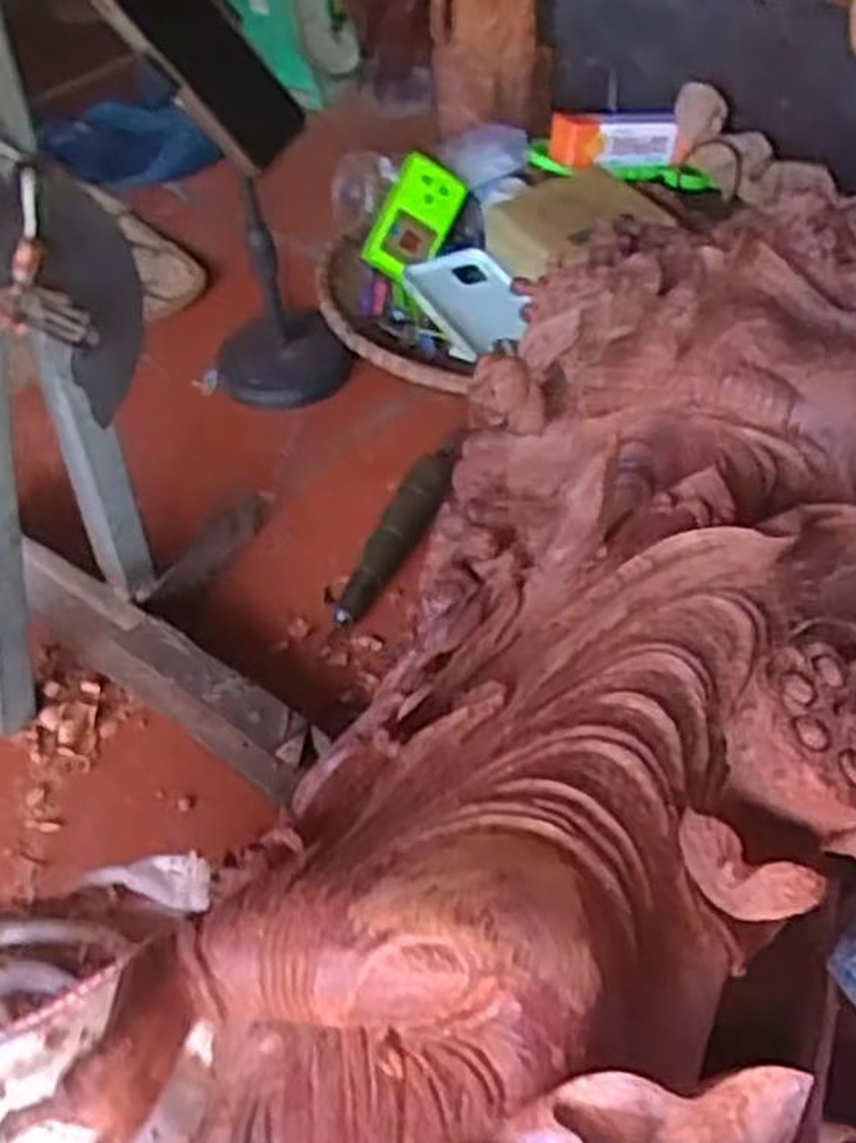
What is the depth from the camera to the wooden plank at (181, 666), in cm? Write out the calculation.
Opposite edges: (23, 570), (305, 771)
Actual span across the view ≈ 21.9 cm
Span in the image = √((305 - 23)² + (771 - 570)²) = 346 px
Focal length ≈ 1050 px
Distance = focal length · actual span / span in the image = 1050 · 21.9 / 346 = 66.5 cm
